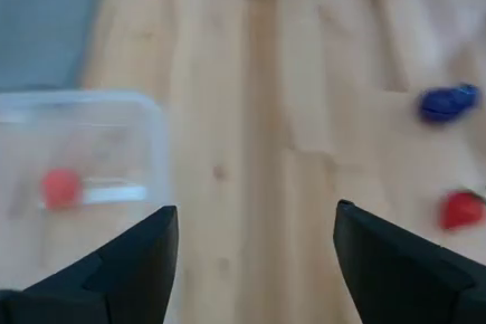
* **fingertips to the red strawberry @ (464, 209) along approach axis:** 16 centimetres
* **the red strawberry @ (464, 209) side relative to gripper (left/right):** Right
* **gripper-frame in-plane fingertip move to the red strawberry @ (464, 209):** Right by 18 centimetres, then down by 8 centimetres
